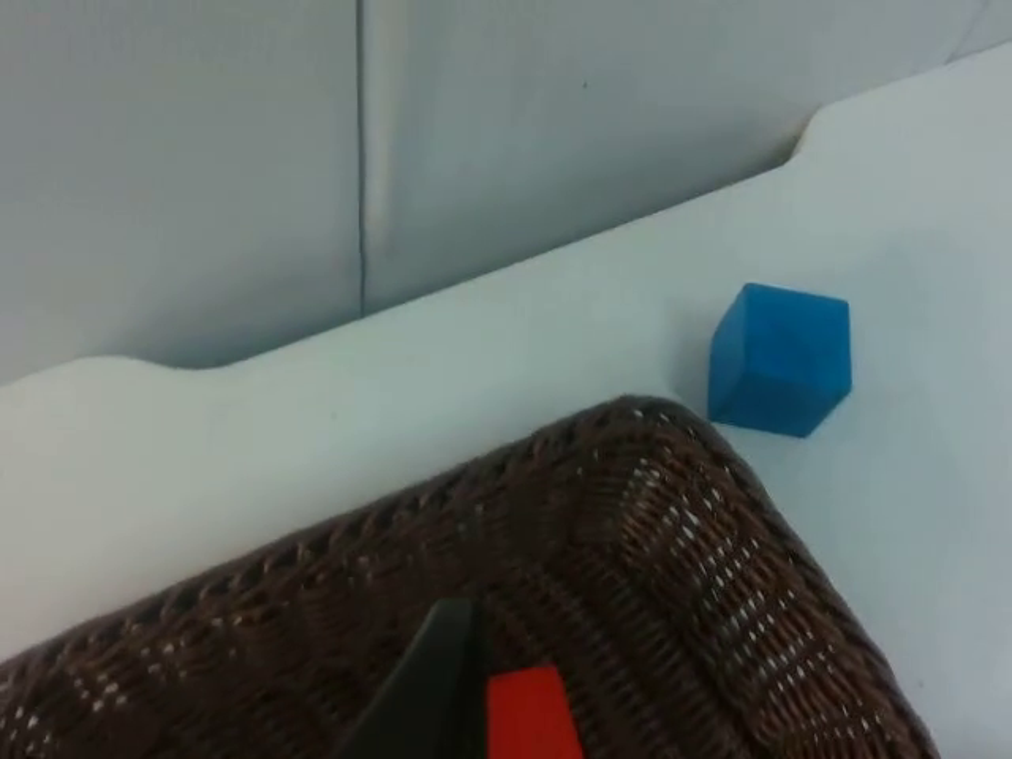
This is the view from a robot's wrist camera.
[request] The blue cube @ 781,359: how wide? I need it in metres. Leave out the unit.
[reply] 0.069
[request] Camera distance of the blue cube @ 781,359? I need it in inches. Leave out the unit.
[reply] 16.6
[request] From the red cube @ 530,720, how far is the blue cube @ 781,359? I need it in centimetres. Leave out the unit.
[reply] 19.6
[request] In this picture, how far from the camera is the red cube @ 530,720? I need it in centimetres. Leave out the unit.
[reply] 31.6
